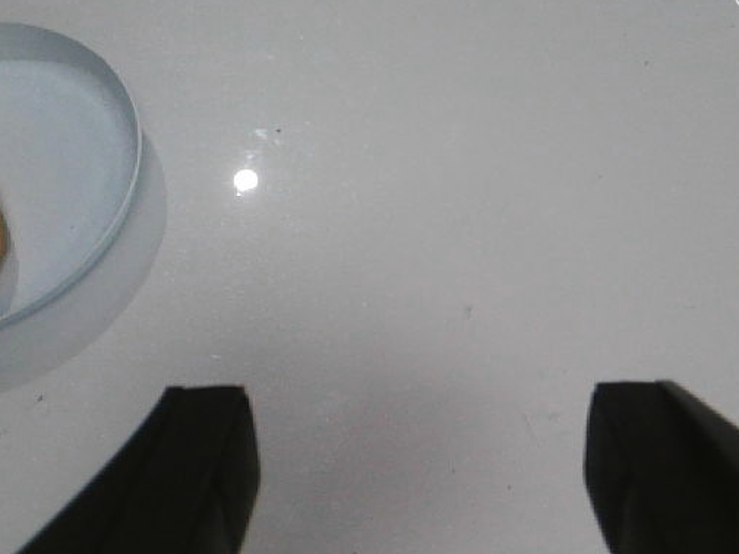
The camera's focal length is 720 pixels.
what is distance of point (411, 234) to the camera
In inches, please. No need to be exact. The depth is 14 inches.
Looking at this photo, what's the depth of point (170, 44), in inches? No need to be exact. Looks like 16 inches.
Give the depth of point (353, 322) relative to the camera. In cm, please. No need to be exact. That's 35 centimeters.
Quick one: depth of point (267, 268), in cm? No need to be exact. Depth: 36 centimeters.
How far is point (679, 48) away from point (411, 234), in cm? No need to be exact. Around 20 centimeters, point to point.
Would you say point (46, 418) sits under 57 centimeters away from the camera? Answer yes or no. Yes
